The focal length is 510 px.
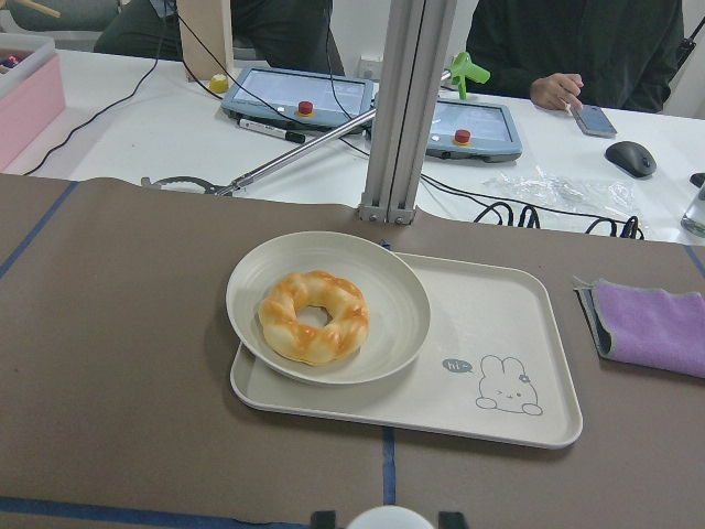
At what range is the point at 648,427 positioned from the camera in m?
0.46

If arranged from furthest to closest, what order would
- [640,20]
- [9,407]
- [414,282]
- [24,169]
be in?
[640,20] > [24,169] > [414,282] > [9,407]

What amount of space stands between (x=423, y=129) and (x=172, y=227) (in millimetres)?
310

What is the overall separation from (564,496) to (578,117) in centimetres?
102.3

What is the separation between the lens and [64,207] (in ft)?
2.00

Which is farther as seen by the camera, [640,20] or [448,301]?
[640,20]

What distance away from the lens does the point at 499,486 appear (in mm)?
403

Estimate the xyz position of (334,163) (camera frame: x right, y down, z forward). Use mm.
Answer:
(-35, -192, 950)

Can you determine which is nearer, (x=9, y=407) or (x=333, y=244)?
(x=9, y=407)

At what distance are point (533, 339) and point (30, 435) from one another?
0.46m

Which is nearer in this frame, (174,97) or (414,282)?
(414,282)

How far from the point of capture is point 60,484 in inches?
14.59

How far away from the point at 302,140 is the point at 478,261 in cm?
50.8

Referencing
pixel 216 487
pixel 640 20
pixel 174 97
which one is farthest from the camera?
pixel 640 20

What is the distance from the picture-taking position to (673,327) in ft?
1.76

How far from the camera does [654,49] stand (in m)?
1.35

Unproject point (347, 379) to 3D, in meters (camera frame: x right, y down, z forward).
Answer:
(-0.005, 0.099, 0.452)

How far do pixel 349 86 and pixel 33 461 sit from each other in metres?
0.97

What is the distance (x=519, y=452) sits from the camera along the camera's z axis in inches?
16.79

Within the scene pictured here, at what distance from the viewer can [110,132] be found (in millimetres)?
955

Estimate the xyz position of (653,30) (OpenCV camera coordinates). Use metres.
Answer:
(0.780, -0.615, 1.321)

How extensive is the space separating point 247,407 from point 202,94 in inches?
34.50

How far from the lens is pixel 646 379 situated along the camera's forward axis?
1.640 ft
